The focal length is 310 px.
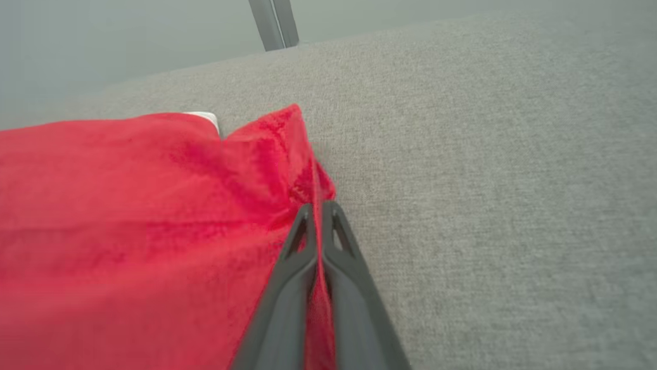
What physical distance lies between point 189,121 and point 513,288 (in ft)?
0.627

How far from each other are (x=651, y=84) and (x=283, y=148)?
0.200 meters

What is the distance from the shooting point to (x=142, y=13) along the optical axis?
0.564 metres

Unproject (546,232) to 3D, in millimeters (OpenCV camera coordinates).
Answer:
(83, 18, 123)

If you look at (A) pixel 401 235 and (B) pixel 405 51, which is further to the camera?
(B) pixel 405 51

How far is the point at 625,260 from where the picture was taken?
0.366 ft

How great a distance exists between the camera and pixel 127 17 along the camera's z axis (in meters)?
0.569

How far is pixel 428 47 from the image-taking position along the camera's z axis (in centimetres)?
24.1

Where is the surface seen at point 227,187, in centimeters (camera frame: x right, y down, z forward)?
(-4.9, 0.1, 14.9)

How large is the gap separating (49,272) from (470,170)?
200mm

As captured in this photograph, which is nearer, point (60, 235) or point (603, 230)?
point (603, 230)

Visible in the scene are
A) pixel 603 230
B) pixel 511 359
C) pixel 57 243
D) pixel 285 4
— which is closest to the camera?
pixel 511 359

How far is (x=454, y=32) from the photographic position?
253 millimetres

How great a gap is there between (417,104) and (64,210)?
0.667 ft

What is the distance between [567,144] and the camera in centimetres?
15.0

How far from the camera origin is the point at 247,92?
242mm

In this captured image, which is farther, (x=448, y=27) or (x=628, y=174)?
(x=448, y=27)

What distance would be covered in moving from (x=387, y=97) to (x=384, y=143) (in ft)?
0.148

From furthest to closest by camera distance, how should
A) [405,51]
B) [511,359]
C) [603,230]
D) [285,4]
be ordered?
[285,4]
[405,51]
[603,230]
[511,359]

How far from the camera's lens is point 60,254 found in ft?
0.451

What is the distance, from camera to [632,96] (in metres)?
0.165

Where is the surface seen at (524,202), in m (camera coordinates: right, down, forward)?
(0.080, 0.007, 0.133)

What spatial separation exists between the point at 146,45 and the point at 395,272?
706 millimetres
